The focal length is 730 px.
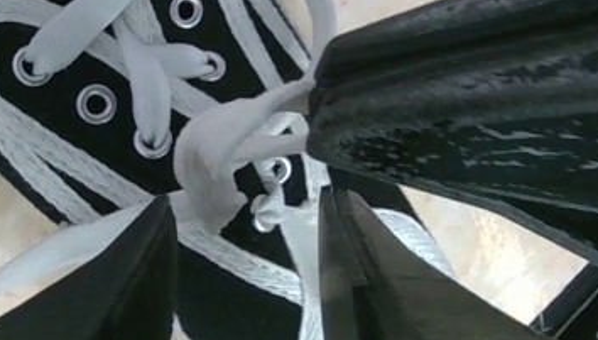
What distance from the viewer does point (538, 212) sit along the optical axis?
104 mm

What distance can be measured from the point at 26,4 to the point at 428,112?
0.10 metres

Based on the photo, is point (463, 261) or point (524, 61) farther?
point (463, 261)

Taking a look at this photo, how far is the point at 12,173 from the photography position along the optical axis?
15.8 cm

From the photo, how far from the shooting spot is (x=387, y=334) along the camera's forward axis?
83mm

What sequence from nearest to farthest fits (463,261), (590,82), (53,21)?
(590,82), (53,21), (463,261)

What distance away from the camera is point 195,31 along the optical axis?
17.6 cm

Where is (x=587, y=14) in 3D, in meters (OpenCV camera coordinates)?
(0.032, -0.017, 0.082)

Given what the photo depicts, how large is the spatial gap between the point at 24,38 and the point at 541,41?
10.9 cm

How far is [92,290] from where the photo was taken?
9.1cm

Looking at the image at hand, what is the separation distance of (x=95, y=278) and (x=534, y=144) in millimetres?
58

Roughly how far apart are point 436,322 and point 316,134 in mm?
28

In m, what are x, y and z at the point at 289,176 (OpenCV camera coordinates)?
(-0.003, 0.001, 0.177)

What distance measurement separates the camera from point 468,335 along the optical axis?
0.08 m

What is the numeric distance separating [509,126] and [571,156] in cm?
1.1

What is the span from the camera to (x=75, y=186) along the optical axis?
0.16m

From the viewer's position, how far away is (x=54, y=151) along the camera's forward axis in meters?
0.15

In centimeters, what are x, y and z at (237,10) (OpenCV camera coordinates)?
(-1.6, -4.0, 18.0)

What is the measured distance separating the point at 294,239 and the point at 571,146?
0.10 m

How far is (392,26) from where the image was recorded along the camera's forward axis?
94mm

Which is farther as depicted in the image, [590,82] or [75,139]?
[75,139]

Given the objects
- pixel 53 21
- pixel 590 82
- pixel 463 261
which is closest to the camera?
pixel 590 82

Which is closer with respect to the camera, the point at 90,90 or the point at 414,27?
the point at 414,27
